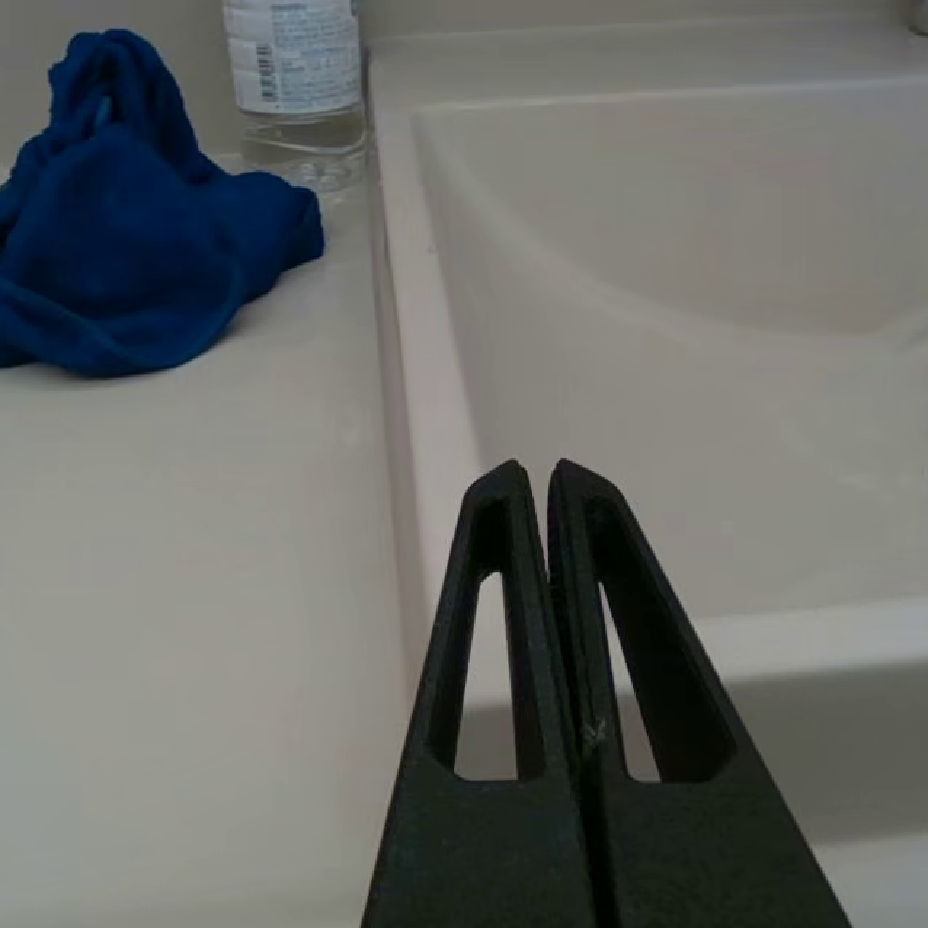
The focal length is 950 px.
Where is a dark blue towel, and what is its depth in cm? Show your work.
Location: (114, 256)
Opposite edges: (11, 173), (203, 349)
Span in pixels = sqrt((203 - 11)^2 + (349 - 173)^2) = 260 px
Real span ≈ 9.2 cm
Distance = focal length * real span / span in pixels = 950 * 9.2 / 260 = 33.6 cm
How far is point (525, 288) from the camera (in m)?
0.434
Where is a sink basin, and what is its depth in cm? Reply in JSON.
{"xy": [709, 256], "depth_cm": 45.4}
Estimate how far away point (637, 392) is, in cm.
42.4
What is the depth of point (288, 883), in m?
0.196
